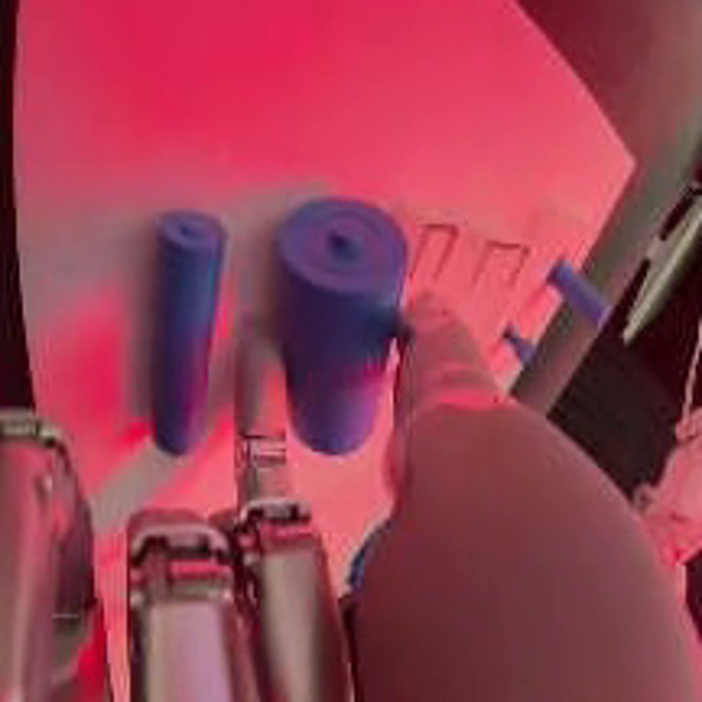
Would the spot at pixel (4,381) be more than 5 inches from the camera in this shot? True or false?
False
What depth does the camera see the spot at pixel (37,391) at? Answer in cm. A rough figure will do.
9 centimetres
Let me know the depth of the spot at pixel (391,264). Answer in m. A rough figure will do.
0.11 metres
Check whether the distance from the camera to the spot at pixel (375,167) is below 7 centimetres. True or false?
False
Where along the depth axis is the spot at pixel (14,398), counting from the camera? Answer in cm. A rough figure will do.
8 centimetres
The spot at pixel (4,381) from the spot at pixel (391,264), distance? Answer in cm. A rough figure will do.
10 centimetres
